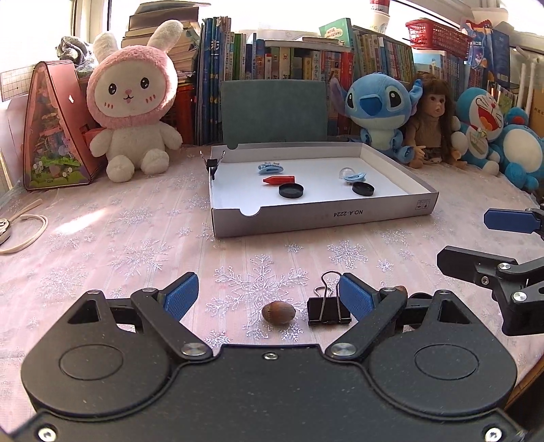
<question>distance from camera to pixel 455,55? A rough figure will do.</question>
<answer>0.51m</answer>
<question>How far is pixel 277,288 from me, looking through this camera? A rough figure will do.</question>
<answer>0.21m</answer>
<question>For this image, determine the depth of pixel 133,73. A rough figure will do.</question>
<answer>0.31m</answer>
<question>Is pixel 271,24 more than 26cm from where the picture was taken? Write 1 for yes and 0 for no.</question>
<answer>1</answer>
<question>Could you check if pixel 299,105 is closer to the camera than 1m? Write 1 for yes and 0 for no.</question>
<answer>1</answer>
